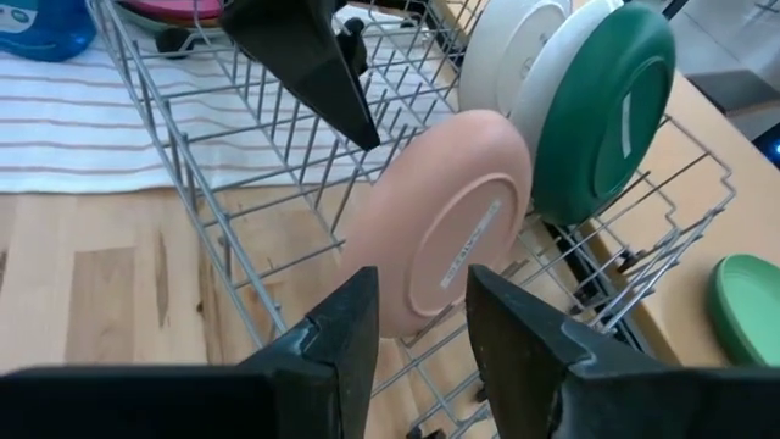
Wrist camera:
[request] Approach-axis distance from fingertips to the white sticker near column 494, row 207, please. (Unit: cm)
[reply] roughly 16.0 cm
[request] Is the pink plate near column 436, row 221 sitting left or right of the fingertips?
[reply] right
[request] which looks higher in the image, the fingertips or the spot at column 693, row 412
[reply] the fingertips
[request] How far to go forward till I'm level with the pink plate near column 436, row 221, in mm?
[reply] roughly 121 mm
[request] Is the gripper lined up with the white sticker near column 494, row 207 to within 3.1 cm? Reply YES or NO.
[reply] NO
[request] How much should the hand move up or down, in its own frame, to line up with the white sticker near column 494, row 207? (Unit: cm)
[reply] down 3.4 cm
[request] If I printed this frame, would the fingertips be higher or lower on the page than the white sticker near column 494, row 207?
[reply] lower
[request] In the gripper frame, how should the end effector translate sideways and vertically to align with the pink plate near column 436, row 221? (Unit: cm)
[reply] right 1.7 cm, then down 2.9 cm
